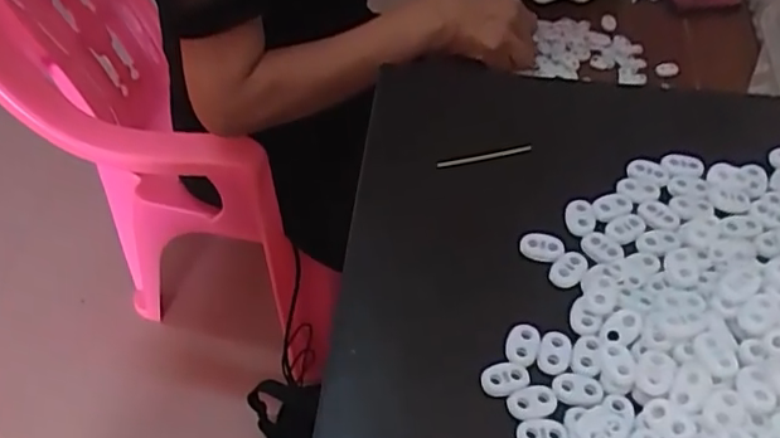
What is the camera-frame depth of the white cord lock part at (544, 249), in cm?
37.9
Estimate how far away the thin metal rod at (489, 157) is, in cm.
42.8
